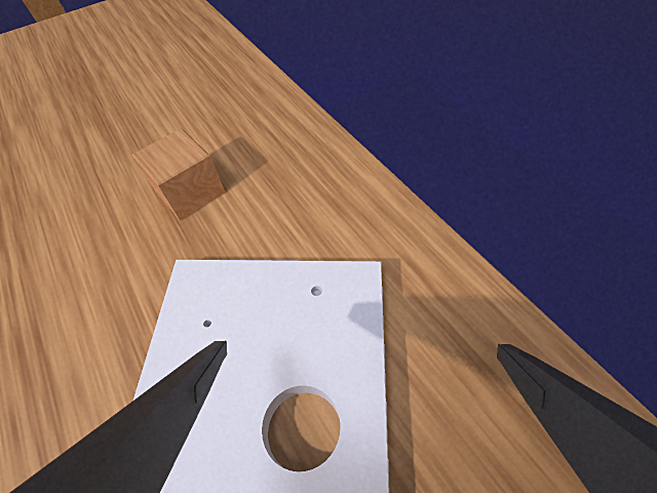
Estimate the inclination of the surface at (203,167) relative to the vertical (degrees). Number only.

0

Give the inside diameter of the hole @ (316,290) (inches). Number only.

0.3

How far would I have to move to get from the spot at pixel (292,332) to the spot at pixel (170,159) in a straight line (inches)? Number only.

5.8

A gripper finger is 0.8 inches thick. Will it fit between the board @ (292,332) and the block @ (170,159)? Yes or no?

Yes

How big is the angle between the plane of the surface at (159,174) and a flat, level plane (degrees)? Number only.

1

